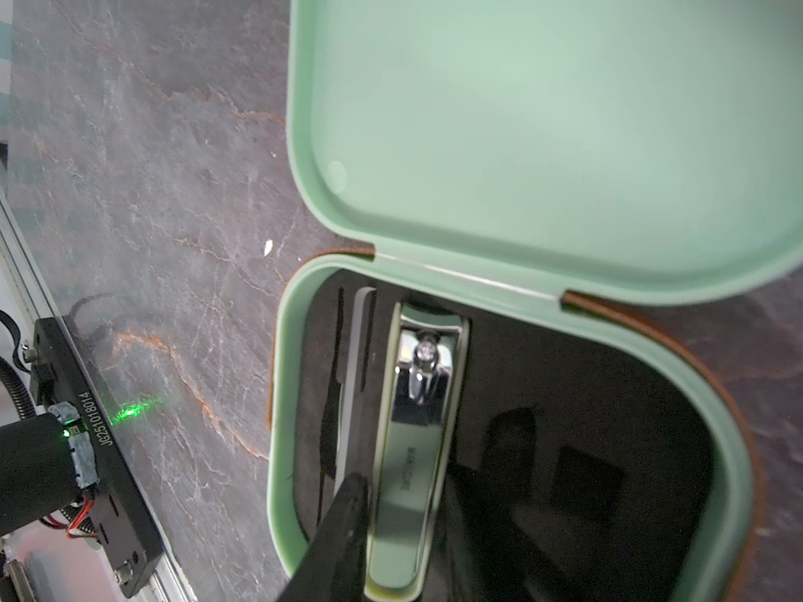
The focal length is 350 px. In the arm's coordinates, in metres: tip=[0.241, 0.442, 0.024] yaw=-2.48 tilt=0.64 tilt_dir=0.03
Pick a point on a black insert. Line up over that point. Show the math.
Black insert: pixel (591, 379)
Going straight down, the gripper lands at: (409, 503)
Gap right in the picture ≈ 0.041 m
Gap up in the picture ≈ 0.038 m
Picture right, in the arm's axes = (cos(yaw), sin(yaw)) = (cos(-2.48), sin(-2.48)) = (-0.789, -0.614)
Picture up, in the arm's axes = (-sin(yaw), cos(yaw)) = (0.614, -0.789)
Move = gap right * picture right + gap up * picture up = 0.041 * (-0.789, -0.614) + 0.038 * (0.614, -0.789) = (-0.009, -0.055) m
Target = tip + move = (0.241, 0.442) + (-0.009, -0.055) = (0.232, 0.387) m
Length of the move = sqrt((-0.009)^2 + (-0.055)^2) = 0.056 m
Lined up to begin with (within 0.02 m)? 0.056 >= 0.02, so no
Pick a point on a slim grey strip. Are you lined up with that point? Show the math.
Slim grey strip: pixel (354, 368)
Going straight down, the gripper lands at: (409, 503)
Gap right in the picture ≈ -0.020 m
Gap up in the picture ≈ 0.032 m
Picture right, in the arm's axes = (cos(yaw), sin(yaw)) = (cos(-2.48), sin(-2.48)) = (-0.789, -0.614)
Picture up, in the arm's axes = (-sin(yaw), cos(yaw)) = (0.614, -0.789)
Move = gap right * picture right + gap up * picture up = -0.020 * (-0.789, -0.614) + 0.032 * (0.614, -0.789) = (0.035, -0.013) m
Target = tip + move = (0.241, 0.442) + (0.035, -0.013) = (0.276, 0.429) m
Length of the move = sqrt(0.035^2 + (-0.013)^2) = 0.037 m
Lined up (within 0.02 m)? 0.037 >= 0.02, so no
